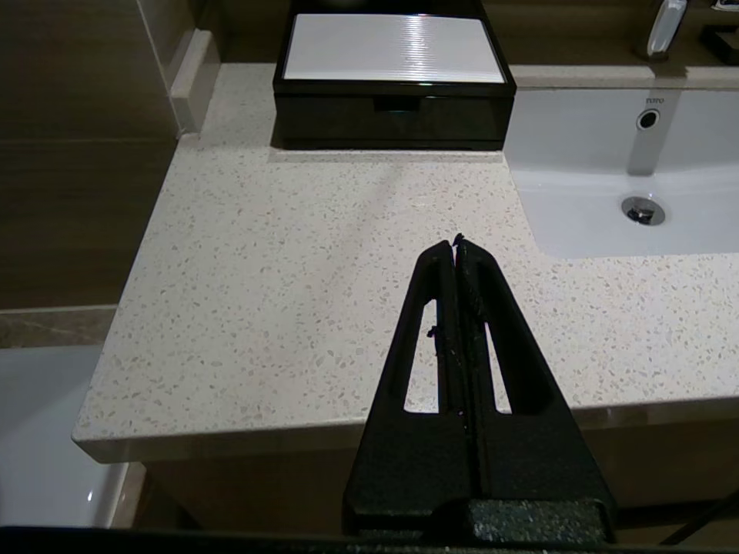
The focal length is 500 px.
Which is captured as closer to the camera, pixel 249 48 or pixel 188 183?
pixel 188 183

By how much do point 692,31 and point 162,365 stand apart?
77.1cm

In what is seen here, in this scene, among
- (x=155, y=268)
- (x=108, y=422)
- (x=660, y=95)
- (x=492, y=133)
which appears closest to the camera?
(x=108, y=422)

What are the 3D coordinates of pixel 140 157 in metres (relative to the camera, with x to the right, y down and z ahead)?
(-0.226, -0.119, 0.515)

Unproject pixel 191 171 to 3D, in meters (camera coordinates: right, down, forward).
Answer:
(-0.159, -0.095, 0.463)

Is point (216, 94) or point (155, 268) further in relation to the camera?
point (216, 94)

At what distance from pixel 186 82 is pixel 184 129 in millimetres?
43

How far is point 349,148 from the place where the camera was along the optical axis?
48.3 cm

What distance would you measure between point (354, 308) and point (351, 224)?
0.087 meters

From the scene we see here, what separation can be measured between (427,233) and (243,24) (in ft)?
1.391

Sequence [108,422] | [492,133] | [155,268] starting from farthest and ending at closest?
1. [492,133]
2. [155,268]
3. [108,422]

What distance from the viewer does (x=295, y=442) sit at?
12.33 inches

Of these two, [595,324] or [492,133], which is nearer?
[595,324]

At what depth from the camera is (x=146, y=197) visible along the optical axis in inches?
21.81

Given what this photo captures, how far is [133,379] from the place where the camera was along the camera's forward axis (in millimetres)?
328

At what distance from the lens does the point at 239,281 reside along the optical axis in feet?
1.241

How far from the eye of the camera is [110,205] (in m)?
0.560

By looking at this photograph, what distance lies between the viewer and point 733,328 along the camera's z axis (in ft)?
1.100

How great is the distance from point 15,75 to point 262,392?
362 mm

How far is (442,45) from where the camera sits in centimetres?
48.7

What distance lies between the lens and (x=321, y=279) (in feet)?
1.240

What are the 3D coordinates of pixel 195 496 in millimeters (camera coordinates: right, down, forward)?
(-138, 175, 405)

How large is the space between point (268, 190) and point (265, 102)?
0.487ft
